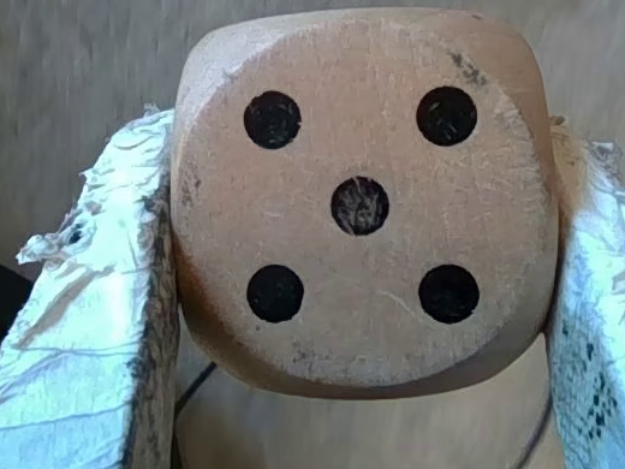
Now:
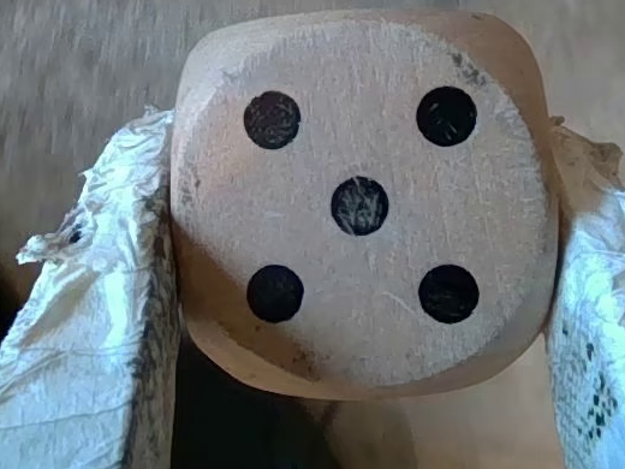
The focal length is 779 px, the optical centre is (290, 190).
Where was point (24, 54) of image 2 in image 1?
out of view
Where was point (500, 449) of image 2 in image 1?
out of view
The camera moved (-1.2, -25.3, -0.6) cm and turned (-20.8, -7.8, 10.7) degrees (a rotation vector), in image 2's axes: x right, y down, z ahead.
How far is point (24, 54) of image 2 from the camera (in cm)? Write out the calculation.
Match in image 1: out of view, so can't triangulate
Estimated depth ≈ 46.2 cm
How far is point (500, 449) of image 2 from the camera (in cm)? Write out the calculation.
Match in image 1: out of view, so can't triangulate
Estimated depth ≈ 73.4 cm
